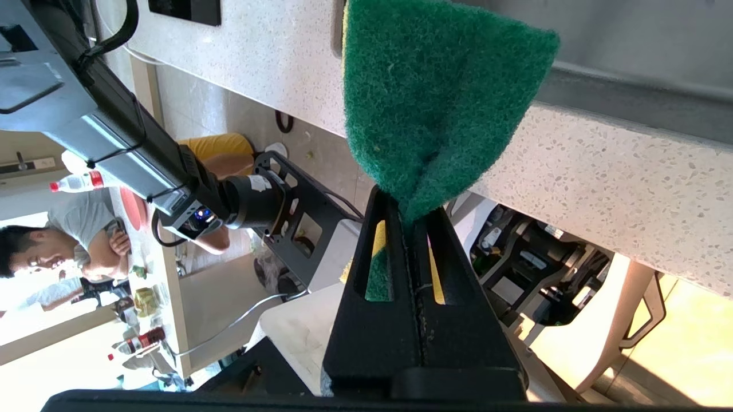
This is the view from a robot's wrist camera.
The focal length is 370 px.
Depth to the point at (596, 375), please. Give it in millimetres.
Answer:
I'd estimate 983 millimetres.
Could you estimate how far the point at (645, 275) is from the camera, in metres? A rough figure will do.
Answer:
The camera is 0.85 metres from the point at (645, 275).
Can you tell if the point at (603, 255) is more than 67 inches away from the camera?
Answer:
No.
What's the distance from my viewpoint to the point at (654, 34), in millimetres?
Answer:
About 407 millimetres from the camera.
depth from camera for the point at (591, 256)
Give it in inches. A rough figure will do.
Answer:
Roughly 40 inches from the viewpoint.
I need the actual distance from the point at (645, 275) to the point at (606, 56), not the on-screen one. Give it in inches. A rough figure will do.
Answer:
They're about 25 inches apart.
